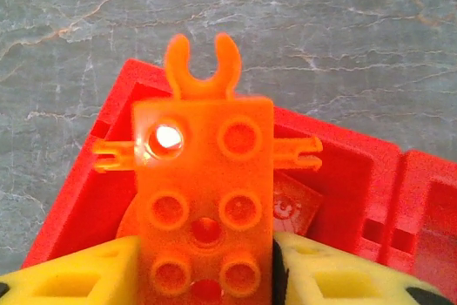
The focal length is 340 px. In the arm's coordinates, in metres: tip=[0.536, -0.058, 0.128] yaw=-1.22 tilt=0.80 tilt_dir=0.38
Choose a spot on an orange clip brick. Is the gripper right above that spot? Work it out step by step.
Orange clip brick: at (206, 152)
Going straight down, the gripper lands at: (203, 251)
Error right in the picture ≈ 0.002 m
Error up in the picture ≈ 0.022 m
Picture right, in the arm's axes = (cos(yaw), sin(yaw)) = (cos(-1.22), sin(-1.22)) = (0.344, -0.939)
Picture up, in the arm's axes = (-sin(yaw), cos(yaw)) = (0.939, 0.344)
Move = error right · picture right + error up · picture up = 0.002 · (0.344, -0.939) + 0.022 · (0.939, 0.344) = (0.021, 0.006) m
Target = tip + move = (0.536, -0.058) + (0.021, 0.006) = (0.557, -0.052) m
Length of the move = √(0.021² + 0.006²) = 0.022 m
Lined up (within 0.02 m)? 0.022 ≥ 0.02, so no
